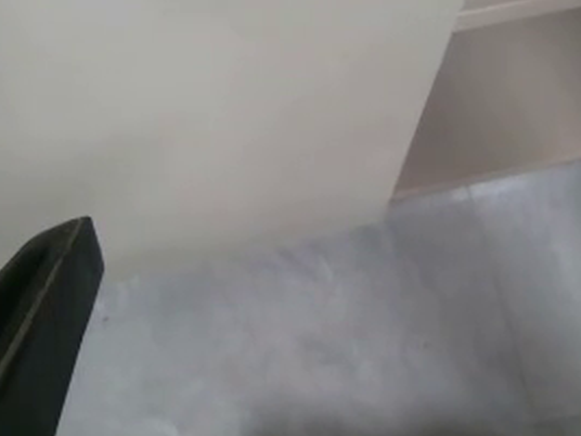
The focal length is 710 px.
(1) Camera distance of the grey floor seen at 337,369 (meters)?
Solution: 0.745m
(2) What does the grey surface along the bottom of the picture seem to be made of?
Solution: Smooth tiles, by the look of it
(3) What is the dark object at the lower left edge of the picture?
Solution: Probably a gripper finger
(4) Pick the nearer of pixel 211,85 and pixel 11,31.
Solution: pixel 11,31
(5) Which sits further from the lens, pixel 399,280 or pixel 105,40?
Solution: pixel 399,280
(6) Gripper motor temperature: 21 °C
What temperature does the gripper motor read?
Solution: 21 °C
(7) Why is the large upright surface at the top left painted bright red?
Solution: It isn't red; it is a pale off-white.
